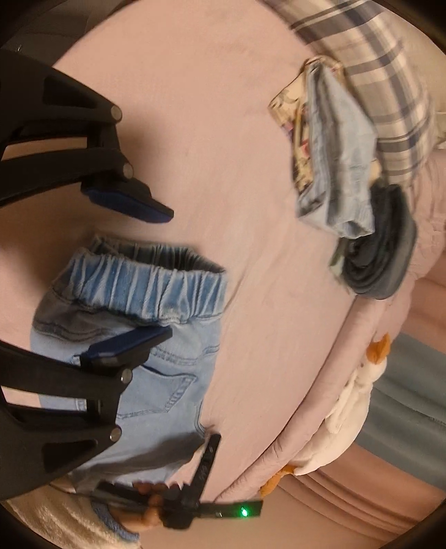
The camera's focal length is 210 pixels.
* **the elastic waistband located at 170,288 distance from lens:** 4 inches
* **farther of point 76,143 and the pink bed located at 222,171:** the pink bed located at 222,171
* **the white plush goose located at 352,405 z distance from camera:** 22 inches
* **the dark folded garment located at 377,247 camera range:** 11 inches
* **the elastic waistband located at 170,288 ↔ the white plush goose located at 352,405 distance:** 32 inches
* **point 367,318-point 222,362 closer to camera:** point 222,362
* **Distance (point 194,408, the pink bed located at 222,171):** 10 inches
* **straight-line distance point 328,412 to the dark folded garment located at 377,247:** 21 inches
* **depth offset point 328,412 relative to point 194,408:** 11 inches
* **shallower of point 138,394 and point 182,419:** point 138,394
